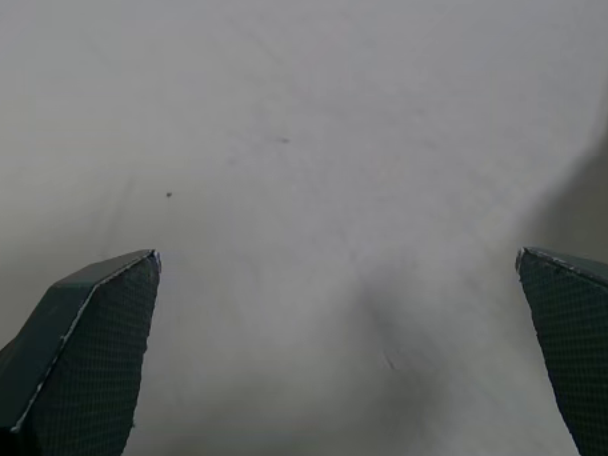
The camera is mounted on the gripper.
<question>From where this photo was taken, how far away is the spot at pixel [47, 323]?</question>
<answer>approximately 0.07 meters</answer>
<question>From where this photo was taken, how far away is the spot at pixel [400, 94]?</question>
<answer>approximately 0.19 meters</answer>
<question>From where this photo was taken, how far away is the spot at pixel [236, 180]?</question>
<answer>approximately 0.16 meters</answer>
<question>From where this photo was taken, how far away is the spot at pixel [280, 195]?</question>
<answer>approximately 0.16 meters</answer>
